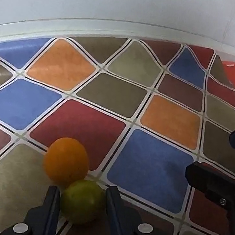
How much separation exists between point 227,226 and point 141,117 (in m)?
0.14

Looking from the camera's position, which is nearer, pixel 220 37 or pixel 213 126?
pixel 213 126

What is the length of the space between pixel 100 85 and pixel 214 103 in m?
0.18

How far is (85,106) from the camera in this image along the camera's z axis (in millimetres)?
205

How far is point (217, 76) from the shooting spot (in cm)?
36.4

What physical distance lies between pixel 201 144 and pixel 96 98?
0.423 feet

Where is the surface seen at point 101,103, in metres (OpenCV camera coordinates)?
(-0.018, -0.016, 0.215)

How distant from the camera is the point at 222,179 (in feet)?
0.35

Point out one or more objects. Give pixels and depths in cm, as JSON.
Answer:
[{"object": "patterned tablecloth", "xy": [20, 103], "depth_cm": 18.8}, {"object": "green citrus fruit", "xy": [82, 204], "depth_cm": 10.5}]

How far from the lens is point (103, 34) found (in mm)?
263

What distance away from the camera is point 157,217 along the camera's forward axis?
0.13 metres

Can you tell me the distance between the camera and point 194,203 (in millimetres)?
147

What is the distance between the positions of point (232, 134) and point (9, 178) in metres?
0.20

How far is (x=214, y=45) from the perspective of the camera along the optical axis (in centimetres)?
40.4

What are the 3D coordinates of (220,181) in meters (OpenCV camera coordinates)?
(0.067, 0.037, 0.108)

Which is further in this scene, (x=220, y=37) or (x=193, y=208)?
(x=220, y=37)

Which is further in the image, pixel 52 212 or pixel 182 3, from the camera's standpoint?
pixel 182 3

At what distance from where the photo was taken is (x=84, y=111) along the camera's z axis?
0.20 metres
